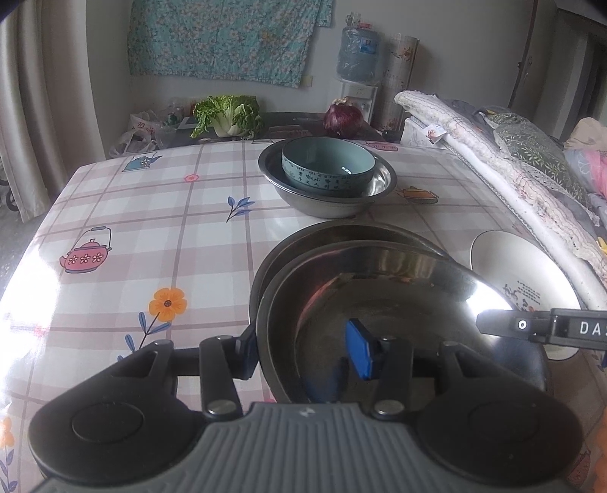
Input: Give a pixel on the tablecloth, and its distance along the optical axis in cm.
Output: (132, 227), 28.6 cm
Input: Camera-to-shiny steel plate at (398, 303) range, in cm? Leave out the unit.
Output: 19.2
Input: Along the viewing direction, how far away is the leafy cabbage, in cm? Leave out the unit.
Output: 54.6
